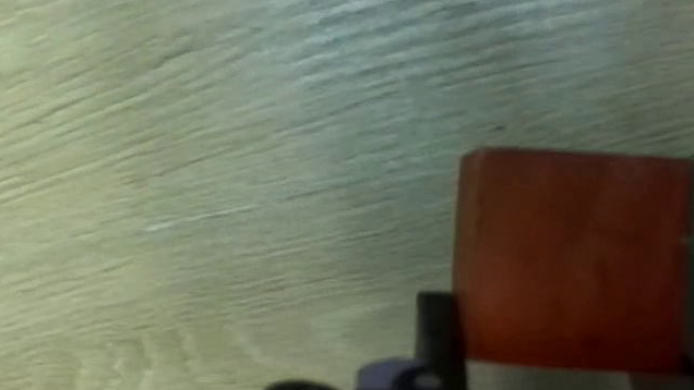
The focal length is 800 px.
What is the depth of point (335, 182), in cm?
28.0
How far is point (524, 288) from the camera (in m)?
0.15
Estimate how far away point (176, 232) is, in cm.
28.9
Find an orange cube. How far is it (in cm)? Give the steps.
Location: (572, 242)
Opposite edges: (565, 367), (579, 152)
Size in pixels = √((579 - 565)² + (367 - 152)²) = 215 px
Actual size ≈ 4.0 cm
Distance = focal length · actual size / size in pixels = 800 · 4.0 / 215 = 14.9 cm
